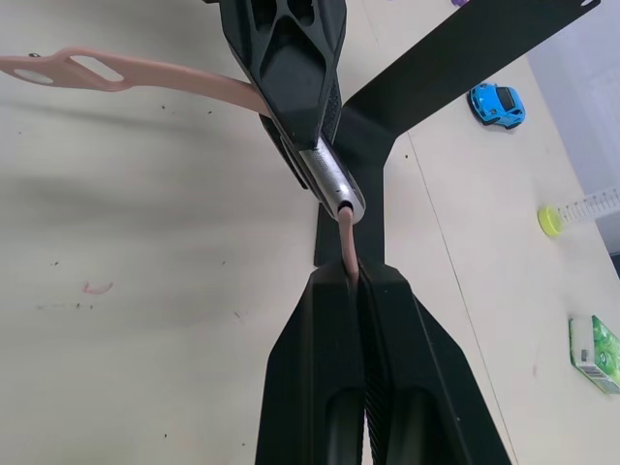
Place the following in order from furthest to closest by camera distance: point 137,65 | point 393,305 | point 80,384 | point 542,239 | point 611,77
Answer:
point 611,77 > point 542,239 > point 80,384 > point 137,65 > point 393,305

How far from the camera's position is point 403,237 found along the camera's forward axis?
277 millimetres

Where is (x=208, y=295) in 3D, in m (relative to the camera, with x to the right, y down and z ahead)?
(-0.048, 0.031, 0.178)

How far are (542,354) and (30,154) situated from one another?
416mm

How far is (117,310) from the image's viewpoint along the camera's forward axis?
0.15 metres

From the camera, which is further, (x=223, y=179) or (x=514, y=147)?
(x=514, y=147)

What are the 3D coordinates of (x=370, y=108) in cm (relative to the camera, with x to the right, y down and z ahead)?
(4.1, -8.0, 25.1)

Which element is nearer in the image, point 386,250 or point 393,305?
point 393,305

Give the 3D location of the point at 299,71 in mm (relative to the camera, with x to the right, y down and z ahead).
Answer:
(-2, -36, 85)

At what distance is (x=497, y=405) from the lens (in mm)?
286

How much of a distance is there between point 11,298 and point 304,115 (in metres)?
0.13

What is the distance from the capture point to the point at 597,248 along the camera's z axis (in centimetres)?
53.8

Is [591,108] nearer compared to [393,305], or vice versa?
[393,305]

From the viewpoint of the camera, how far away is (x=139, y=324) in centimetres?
15.7

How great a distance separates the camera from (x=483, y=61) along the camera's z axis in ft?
0.66

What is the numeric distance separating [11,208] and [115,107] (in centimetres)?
6.6

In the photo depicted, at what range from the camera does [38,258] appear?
0.471 ft

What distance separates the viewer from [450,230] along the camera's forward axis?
317mm

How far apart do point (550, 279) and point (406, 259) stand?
243mm

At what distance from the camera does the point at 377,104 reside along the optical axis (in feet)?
0.81

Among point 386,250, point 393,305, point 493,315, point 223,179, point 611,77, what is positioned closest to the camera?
point 393,305

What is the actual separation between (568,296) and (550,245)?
0.06 meters

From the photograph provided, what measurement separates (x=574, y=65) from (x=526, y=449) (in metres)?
0.72
